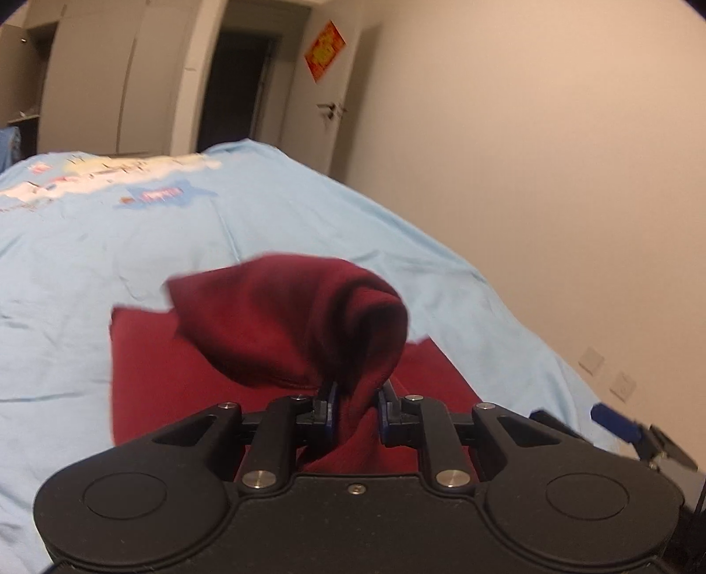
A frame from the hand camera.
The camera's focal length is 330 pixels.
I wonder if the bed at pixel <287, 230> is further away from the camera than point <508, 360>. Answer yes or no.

Yes

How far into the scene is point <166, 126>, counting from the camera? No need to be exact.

7 feet

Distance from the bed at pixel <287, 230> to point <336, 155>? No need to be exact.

8 feet

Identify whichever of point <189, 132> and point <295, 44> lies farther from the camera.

Point <295, 44>

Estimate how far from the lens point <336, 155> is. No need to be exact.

9 feet

